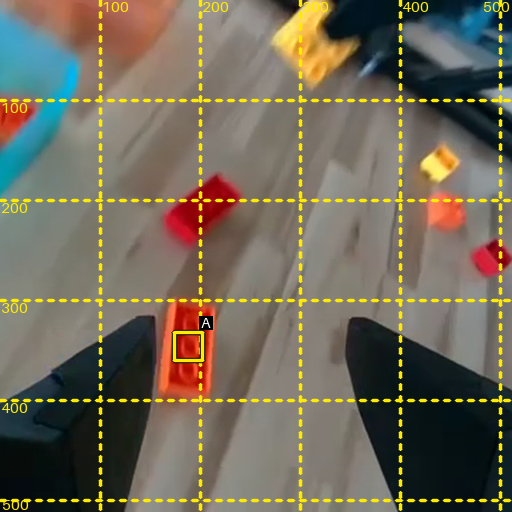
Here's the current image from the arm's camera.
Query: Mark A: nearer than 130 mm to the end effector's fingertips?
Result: No
